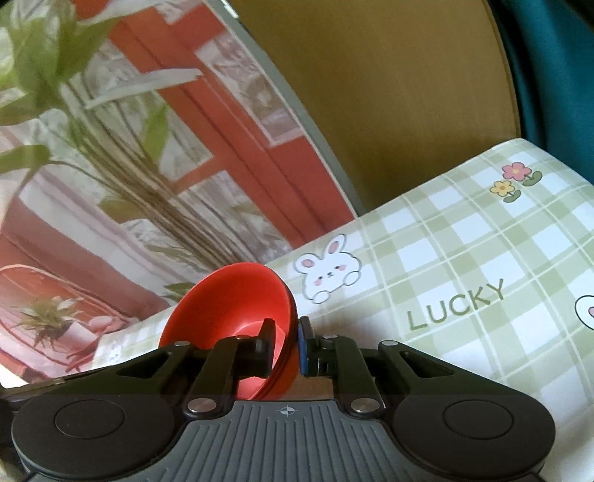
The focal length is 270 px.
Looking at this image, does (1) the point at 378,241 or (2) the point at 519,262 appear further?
(1) the point at 378,241

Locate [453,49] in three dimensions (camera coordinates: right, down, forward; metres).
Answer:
(0.208, -0.257, 0.216)

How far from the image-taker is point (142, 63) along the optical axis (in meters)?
0.219

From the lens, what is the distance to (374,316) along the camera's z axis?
244mm

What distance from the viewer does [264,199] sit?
358 millimetres

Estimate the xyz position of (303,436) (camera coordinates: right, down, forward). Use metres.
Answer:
(0.004, 0.035, 0.047)

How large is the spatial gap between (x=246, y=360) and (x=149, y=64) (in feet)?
1.020

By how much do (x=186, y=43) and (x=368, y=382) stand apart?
324 millimetres

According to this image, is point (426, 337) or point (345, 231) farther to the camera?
point (345, 231)

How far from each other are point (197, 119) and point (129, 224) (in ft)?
0.642

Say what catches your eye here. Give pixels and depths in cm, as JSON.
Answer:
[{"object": "red bowls", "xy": [230, 297], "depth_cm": 20.7}, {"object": "tablecloth", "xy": [464, 260], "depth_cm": 22.0}]

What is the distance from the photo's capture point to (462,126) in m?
0.293

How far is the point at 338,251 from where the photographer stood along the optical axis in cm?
32.7

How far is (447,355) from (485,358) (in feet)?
0.105

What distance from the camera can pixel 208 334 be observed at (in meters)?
0.208

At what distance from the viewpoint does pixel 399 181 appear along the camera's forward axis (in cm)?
36.5

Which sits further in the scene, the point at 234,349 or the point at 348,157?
the point at 348,157

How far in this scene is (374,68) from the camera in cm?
26.0
